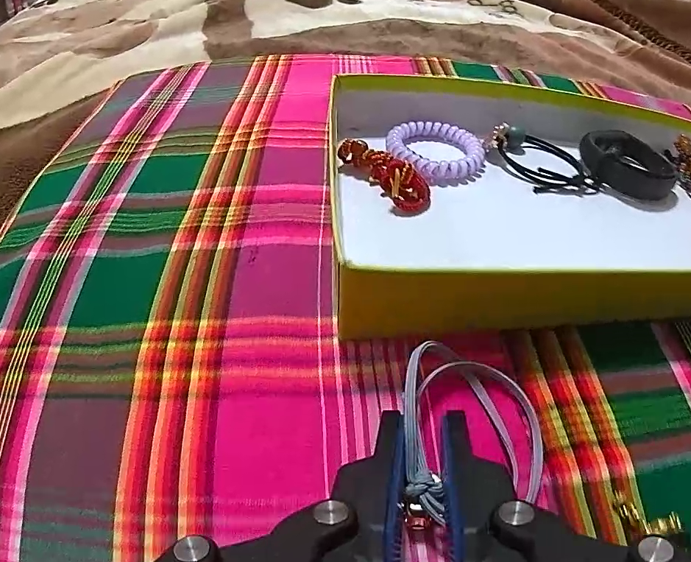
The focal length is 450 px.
(1) Along the viewing direction, how far away is the spot at [346, 33]? Tell me briefly.
Solution: Depth: 0.55 m.
(2) Which is nearest the camera out of the yellow-green box at [579, 300] and the spot at [213, 225]? Tell me briefly.
Solution: The yellow-green box at [579, 300], by the look of it.
(3) What's the camera's distance to the spot at [305, 490]? Answer in a sentence.
Solution: The camera is 0.12 m from the spot at [305, 490].
(4) I want to know how far the spot at [477, 217] is from the camera. Tell me briefly.
Solution: Around 0.19 m.
(5) Which is closer to where the photo was taken from, the spot at [472, 313] or the spot at [452, 427]? Answer in a sentence.
Solution: The spot at [452, 427] is closer.
(6) Find the depth of the spot at [370, 110]. Answer in a sentence.
Solution: The depth is 0.24 m.
(7) how far the yellow-green box at [579, 300] from the spot at [305, 490]
Tell me briefly.
Solution: Looks like 0.11 m.
